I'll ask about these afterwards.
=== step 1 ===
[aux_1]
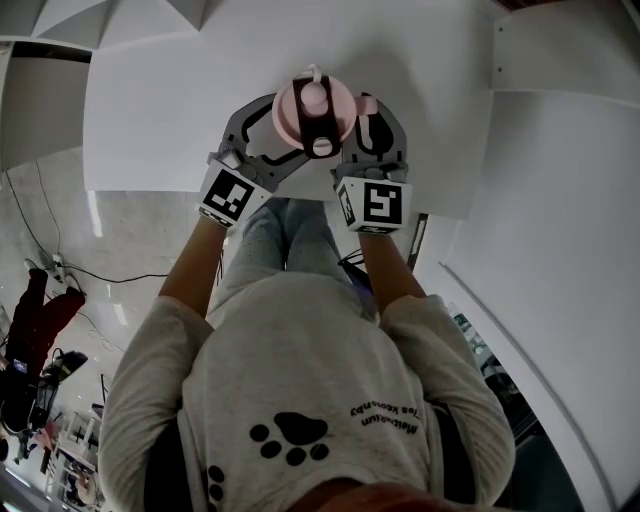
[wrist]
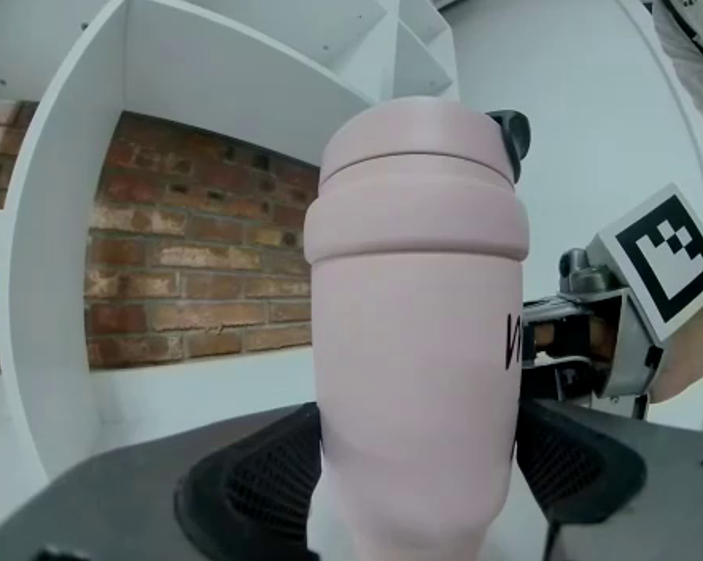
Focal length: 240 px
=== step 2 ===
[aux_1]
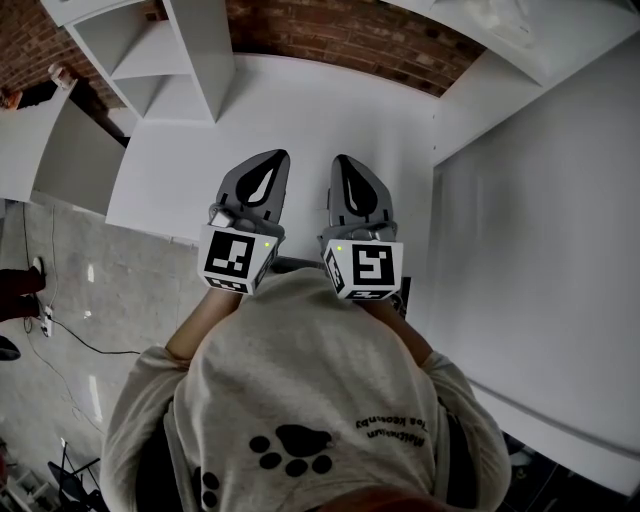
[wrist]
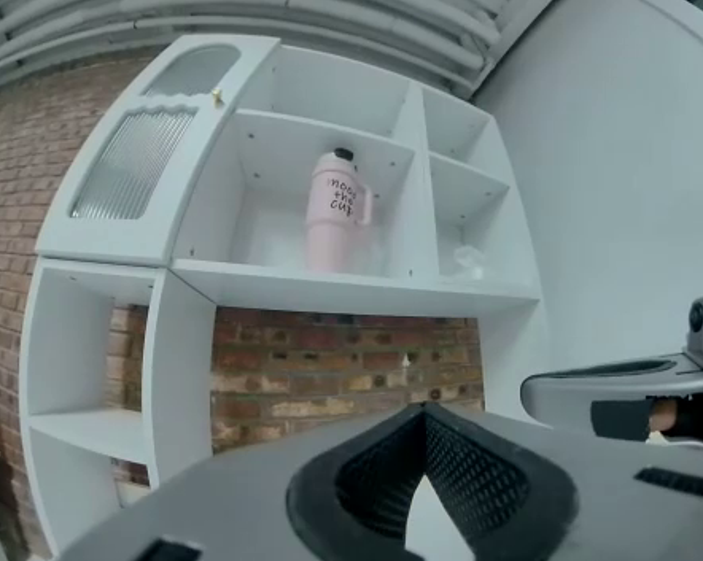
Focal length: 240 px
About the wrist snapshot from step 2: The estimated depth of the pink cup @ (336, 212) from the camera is 41.5 centimetres.
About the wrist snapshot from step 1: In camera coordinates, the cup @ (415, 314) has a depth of 5.9 centimetres.
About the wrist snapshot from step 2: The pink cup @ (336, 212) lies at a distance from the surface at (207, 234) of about 23.9 centimetres.
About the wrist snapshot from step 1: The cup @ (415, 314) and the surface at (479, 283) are 1.9 centimetres apart.
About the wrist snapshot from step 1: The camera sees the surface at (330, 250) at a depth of 7.2 centimetres.
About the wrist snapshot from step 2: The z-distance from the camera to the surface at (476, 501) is 5.7 centimetres.
